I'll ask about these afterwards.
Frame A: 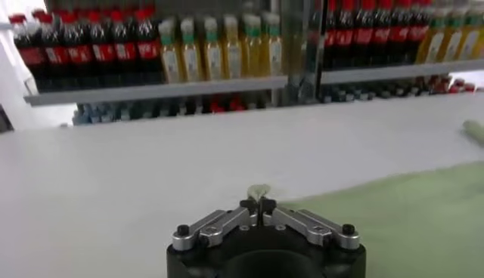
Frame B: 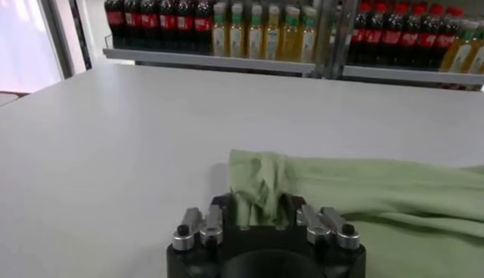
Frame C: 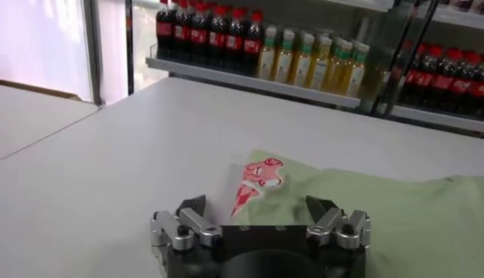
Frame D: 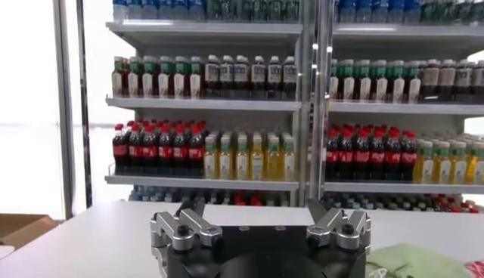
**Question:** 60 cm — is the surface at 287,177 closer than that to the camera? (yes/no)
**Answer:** no

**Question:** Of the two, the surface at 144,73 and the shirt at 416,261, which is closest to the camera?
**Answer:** the shirt at 416,261

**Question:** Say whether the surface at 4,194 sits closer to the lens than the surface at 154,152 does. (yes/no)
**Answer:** no

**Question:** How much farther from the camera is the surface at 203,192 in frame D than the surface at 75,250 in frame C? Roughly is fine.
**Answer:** 118 cm

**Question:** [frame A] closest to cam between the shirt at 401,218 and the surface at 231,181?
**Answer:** the shirt at 401,218

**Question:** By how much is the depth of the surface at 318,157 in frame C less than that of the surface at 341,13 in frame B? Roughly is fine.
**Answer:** 49 cm

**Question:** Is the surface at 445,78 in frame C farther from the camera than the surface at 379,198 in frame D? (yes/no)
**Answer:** no

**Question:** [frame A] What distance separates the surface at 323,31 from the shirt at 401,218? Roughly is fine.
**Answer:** approximately 66 cm

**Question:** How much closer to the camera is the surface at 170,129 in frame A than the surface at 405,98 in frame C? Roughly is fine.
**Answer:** 61 cm

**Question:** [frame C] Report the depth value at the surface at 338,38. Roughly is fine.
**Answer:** approximately 103 cm

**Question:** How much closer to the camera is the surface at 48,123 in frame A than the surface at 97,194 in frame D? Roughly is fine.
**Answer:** 46 cm

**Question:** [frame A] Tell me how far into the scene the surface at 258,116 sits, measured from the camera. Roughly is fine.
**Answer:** approximately 42 cm

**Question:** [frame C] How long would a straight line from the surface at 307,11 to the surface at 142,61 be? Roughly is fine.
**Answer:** approximately 105 cm

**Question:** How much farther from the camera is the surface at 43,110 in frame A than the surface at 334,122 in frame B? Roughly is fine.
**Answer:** 97 cm

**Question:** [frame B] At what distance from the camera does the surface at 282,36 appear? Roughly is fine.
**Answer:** approximately 100 cm

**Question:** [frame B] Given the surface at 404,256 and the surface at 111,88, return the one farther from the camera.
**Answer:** the surface at 111,88

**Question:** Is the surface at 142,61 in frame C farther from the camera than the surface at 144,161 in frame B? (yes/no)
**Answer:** yes

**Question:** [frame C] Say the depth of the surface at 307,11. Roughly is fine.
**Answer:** approximately 118 cm

